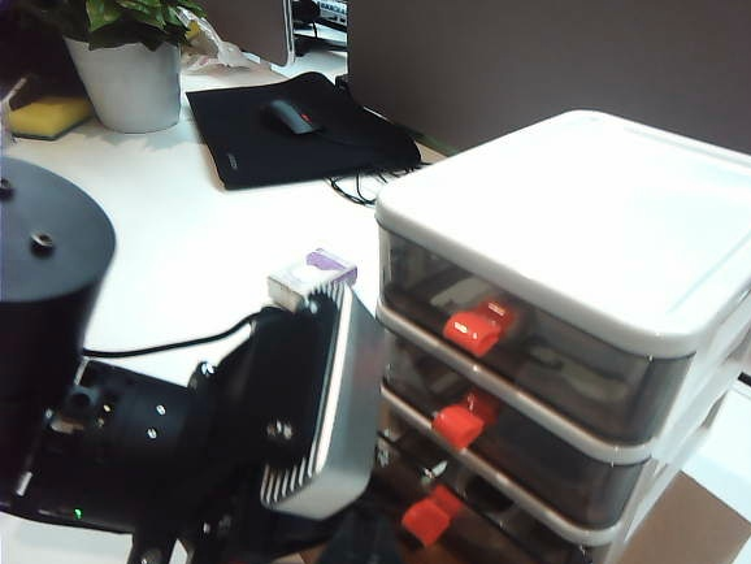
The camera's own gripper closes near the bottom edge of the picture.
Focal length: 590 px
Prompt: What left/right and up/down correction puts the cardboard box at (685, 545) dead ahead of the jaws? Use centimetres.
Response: right by 13.4, down by 16.7

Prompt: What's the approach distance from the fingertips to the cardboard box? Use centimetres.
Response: 12.7

